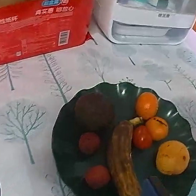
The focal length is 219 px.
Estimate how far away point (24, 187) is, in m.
0.300
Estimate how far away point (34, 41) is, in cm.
41.6
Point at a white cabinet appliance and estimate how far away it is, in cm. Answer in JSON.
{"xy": [151, 2], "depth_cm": 41.4}
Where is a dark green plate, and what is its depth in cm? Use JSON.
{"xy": [187, 127], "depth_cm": 34.3}
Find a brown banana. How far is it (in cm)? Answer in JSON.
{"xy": [124, 166], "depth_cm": 28.3}
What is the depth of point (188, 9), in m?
0.422
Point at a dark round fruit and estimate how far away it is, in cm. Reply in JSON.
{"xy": [93, 111], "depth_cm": 31.6}
